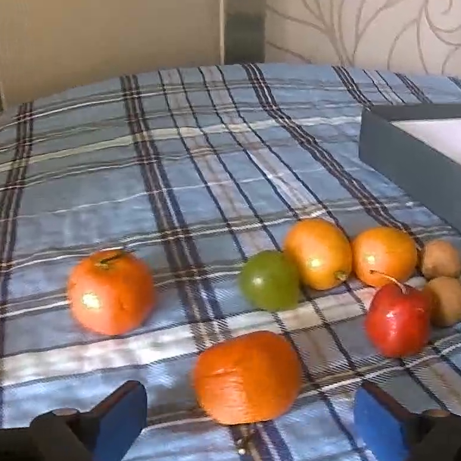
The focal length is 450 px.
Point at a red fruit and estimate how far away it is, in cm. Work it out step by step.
Pixel: (396, 322)
Opposite edges: (397, 282), (397, 357)
Size in the image = 357 - 282 = 75 px
True size ≈ 3.2 cm
Distance from the camera = focal length · true size / size in the image = 450 · 3.2 / 75 = 19.2 cm
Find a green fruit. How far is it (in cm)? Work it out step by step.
Pixel: (270, 276)
Opposite edges: (267, 251), (271, 311)
Size in the image = √((271 - 267)² + (311 - 251)²) = 60 px
True size ≈ 2.8 cm
Distance from the camera = focal length · true size / size in the image = 450 · 2.8 / 60 = 21.0 cm
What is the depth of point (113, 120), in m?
0.368
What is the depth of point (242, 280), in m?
0.204
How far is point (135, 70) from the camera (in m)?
0.494
